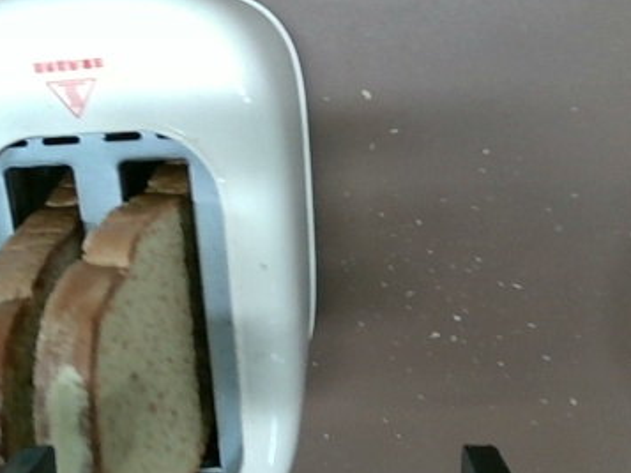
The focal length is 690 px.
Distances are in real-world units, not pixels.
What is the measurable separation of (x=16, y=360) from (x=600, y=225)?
33.3 centimetres

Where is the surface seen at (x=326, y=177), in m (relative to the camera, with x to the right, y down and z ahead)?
(0.006, -0.035, 0.400)

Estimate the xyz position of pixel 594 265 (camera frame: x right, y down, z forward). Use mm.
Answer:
(167, 17, 414)

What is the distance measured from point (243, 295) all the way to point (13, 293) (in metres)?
0.078

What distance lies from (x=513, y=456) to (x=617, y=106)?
0.757ft

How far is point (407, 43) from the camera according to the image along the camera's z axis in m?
0.378

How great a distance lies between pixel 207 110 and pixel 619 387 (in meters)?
0.338

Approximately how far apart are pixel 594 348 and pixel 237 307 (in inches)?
10.79

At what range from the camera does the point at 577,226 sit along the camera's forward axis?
0.407 meters

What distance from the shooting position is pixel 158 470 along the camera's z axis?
22.7 cm

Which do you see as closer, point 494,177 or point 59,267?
point 59,267

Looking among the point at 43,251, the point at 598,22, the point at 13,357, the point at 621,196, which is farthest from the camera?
the point at 621,196

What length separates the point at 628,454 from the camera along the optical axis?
45.2 cm

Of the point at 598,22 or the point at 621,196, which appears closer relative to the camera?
the point at 598,22

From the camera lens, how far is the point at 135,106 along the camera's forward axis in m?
0.228

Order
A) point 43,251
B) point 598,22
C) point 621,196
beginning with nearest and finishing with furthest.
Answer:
point 43,251 → point 598,22 → point 621,196

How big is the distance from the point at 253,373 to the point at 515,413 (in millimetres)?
248

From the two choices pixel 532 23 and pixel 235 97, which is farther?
pixel 532 23

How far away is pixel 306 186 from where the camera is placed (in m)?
0.364

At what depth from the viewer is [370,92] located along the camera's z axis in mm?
386

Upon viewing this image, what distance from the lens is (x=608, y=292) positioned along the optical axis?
16.49 inches

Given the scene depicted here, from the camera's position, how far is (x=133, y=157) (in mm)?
239

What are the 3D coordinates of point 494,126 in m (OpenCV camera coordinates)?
(0.102, -0.063, 0.391)
